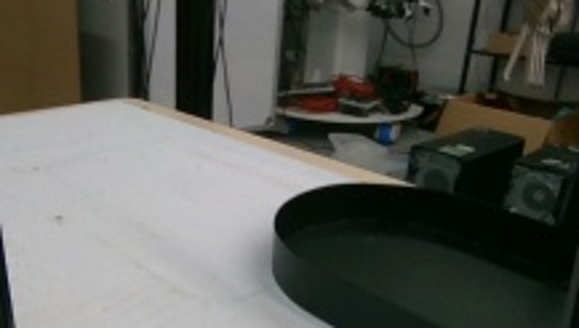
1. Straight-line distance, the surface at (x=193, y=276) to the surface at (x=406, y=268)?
approx. 0.136 m
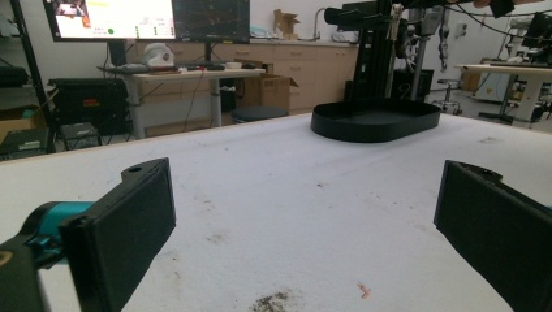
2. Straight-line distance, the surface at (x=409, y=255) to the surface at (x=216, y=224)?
approx. 0.152 m
